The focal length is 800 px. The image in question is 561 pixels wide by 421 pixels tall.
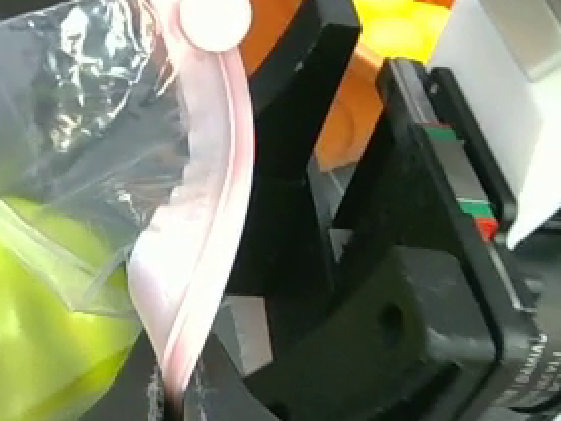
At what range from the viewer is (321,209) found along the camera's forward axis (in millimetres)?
216

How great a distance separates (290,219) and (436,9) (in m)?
0.392

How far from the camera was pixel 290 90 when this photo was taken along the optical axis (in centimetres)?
20.2

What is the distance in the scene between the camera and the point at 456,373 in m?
0.129

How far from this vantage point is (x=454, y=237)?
146 mm

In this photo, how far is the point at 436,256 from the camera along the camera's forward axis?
0.462 feet

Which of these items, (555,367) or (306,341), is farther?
(555,367)

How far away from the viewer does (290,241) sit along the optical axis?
22.8 centimetres

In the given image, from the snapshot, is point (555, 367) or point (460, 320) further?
point (555, 367)

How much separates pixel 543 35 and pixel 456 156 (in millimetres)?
32

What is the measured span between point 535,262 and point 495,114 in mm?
39

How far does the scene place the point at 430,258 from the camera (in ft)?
0.459

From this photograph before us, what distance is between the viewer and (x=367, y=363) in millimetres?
139

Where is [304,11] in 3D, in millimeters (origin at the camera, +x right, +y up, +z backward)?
(6, 49, -202)

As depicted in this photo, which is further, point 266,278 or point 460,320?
point 266,278

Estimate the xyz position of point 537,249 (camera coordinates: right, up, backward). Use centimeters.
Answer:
(5.8, -0.9, -18.8)

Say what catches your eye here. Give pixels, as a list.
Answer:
- pale pink zipper strip (219, 187)
